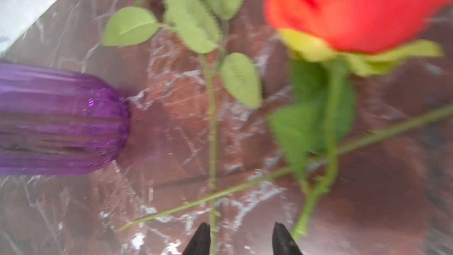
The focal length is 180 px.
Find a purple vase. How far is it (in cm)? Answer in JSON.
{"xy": [58, 118], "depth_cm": 16.1}
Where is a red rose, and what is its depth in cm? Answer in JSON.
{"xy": [366, 8], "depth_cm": 7.8}
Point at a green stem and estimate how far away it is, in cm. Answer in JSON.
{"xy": [450, 110], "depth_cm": 10.0}
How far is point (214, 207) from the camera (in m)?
0.160
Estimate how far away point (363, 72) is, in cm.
9.3
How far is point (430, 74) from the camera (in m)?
0.104
